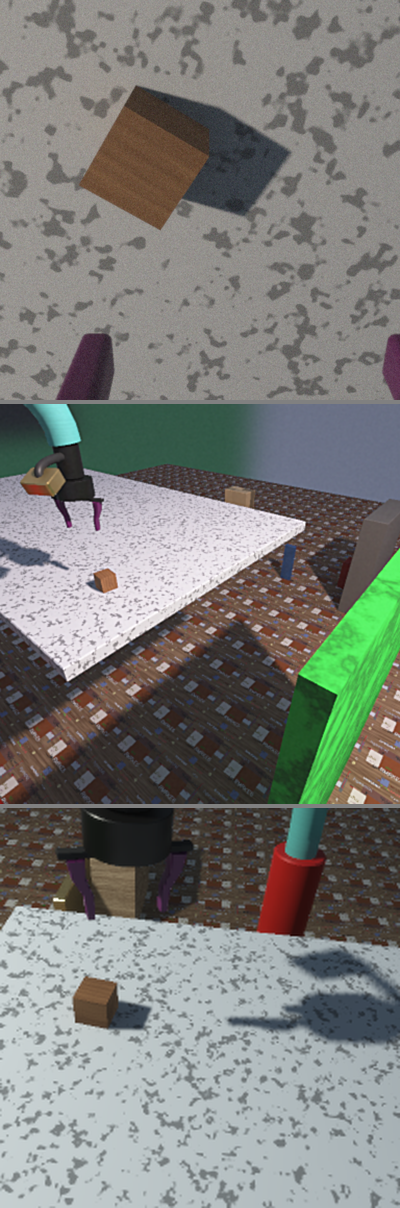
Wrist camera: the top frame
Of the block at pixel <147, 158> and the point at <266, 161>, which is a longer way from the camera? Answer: The point at <266, 161>, I'd say.
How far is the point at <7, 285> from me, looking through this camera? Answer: The depth is 26.5 cm.
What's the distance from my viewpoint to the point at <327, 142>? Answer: Around 23.5 cm.
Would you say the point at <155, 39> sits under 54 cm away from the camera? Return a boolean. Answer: true
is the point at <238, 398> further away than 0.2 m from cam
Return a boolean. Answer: true
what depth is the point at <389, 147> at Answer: I'd say 23.6 cm.
